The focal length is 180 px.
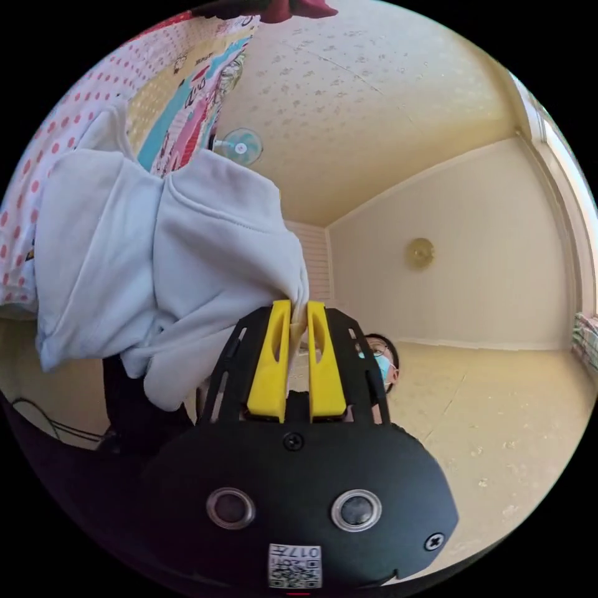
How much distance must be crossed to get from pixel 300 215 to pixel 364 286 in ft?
4.904

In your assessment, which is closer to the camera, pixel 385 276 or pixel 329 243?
pixel 385 276

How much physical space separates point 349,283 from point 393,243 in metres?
0.991

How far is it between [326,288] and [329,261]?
1.634 ft

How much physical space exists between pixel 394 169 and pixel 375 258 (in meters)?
1.250

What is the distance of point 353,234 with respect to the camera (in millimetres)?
2606

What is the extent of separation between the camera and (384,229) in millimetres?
2133

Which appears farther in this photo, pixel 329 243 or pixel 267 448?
pixel 329 243

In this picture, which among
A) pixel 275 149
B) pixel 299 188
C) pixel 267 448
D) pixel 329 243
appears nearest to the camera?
pixel 267 448

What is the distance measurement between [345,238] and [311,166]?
1.398m

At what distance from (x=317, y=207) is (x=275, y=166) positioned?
3.399 ft

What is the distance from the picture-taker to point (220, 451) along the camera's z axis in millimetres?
42

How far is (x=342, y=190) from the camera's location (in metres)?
2.041

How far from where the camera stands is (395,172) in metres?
1.634

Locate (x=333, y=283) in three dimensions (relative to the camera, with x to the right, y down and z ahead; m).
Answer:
(0.573, -0.395, 3.124)

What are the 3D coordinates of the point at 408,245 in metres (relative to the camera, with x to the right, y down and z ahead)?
(1.336, -0.747, 1.888)

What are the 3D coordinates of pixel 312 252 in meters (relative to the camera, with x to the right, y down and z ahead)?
(0.182, -0.904, 2.922)

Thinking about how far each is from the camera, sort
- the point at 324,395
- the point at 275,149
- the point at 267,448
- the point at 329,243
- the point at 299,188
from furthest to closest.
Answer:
the point at 329,243
the point at 299,188
the point at 275,149
the point at 324,395
the point at 267,448

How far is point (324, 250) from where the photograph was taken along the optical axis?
10.029 ft

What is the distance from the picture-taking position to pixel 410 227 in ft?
5.978

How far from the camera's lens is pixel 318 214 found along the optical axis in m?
2.624

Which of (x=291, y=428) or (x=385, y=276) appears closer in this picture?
(x=291, y=428)

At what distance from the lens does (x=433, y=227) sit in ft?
5.201
